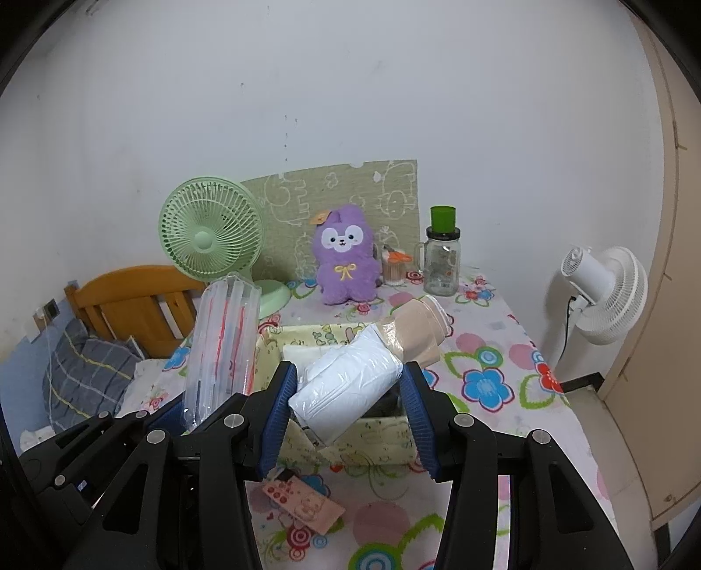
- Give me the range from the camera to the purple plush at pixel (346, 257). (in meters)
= 0.563
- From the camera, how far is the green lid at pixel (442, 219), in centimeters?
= 49.4
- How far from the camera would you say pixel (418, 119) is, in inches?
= 19.9
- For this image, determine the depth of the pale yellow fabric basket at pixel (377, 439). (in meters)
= 0.232
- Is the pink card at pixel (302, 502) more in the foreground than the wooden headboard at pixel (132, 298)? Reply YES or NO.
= YES
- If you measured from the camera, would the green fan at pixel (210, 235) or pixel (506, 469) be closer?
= pixel (506, 469)
